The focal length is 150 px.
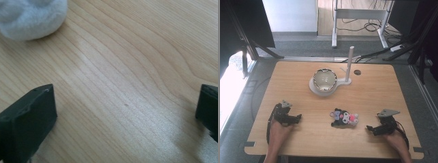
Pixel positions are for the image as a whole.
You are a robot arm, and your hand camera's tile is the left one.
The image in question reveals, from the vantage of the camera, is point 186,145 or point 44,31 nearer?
point 186,145

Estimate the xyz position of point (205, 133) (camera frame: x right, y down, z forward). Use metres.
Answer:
(0.061, 0.033, 0.091)

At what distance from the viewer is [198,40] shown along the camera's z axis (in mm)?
125

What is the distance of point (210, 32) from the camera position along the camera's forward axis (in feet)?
0.421

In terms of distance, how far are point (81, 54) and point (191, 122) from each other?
0.308 feet

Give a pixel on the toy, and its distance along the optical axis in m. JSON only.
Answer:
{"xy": [23, 17], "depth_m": 0.099}

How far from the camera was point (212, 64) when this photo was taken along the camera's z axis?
0.373 feet

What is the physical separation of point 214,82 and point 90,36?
0.105 metres

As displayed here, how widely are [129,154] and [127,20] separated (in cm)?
11.2

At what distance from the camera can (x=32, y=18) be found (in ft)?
0.334

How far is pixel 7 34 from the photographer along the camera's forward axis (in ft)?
0.349

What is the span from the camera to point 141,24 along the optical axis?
135mm

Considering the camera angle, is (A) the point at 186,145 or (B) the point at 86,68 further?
(B) the point at 86,68

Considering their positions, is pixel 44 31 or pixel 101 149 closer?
pixel 101 149

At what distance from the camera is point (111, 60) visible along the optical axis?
0.385 ft

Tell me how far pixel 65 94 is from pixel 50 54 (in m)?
0.039

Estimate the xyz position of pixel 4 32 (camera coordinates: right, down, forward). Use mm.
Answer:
(-73, -35, 105)

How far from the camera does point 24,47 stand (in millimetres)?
126
